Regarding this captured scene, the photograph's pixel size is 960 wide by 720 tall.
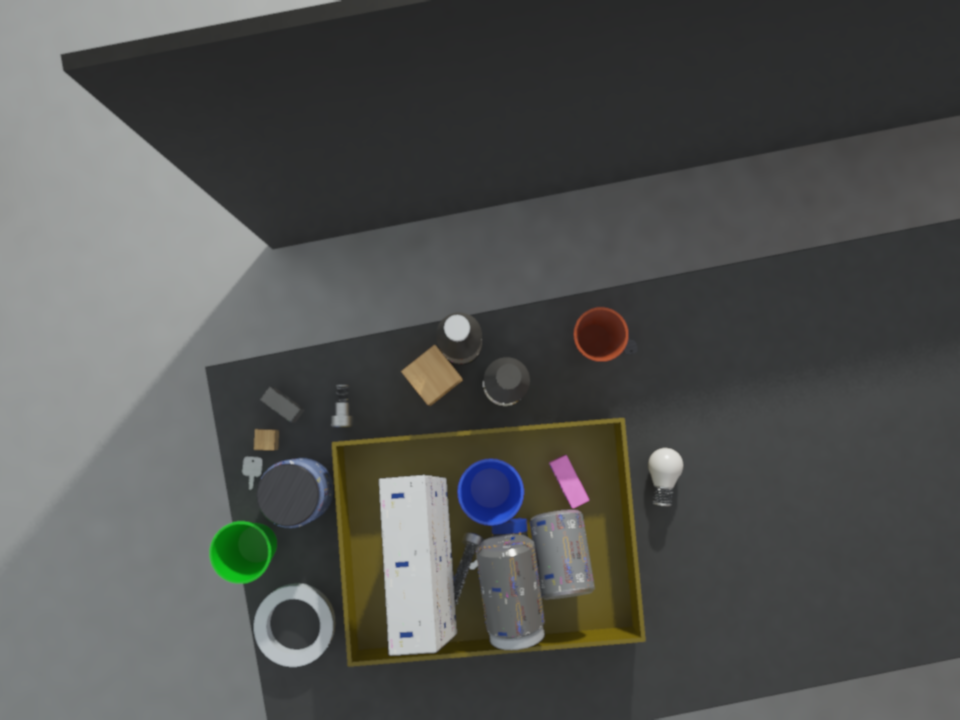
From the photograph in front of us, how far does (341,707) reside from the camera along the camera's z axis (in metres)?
1.32

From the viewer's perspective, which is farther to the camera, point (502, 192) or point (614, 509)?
point (502, 192)

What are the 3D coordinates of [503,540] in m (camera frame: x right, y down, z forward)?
(0.031, 0.240, 1.239)

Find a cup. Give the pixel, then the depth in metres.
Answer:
(490, 492), 1.331 metres

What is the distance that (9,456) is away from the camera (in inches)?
81.99

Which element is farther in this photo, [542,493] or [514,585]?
[542,493]

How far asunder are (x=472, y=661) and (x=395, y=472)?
288 mm

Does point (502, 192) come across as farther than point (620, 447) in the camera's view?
Yes

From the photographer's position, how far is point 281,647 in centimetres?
131.5

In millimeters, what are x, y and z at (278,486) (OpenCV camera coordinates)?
(-266, 167, 1233)

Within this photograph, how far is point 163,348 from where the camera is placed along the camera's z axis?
2.10 meters

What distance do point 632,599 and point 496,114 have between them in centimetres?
77.7

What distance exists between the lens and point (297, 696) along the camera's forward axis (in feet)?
4.33

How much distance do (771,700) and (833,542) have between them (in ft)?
2.85

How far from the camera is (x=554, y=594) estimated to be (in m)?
1.24

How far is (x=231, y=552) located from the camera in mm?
1302

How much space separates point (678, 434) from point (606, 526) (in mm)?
168

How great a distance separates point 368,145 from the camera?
60.05 inches

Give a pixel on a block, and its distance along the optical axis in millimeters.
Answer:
(282, 404), 1312 millimeters
